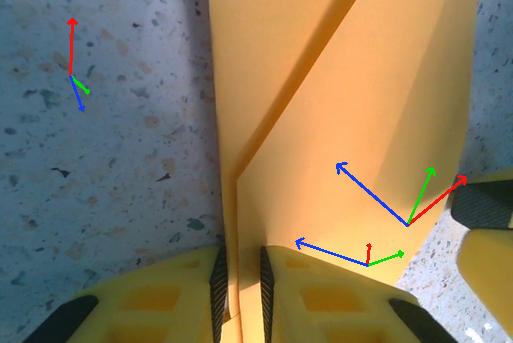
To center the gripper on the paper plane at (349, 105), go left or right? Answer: Hmm, right.
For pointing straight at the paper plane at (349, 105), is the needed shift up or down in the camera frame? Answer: Nudge it up.
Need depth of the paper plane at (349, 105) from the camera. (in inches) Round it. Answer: Around 4 in.
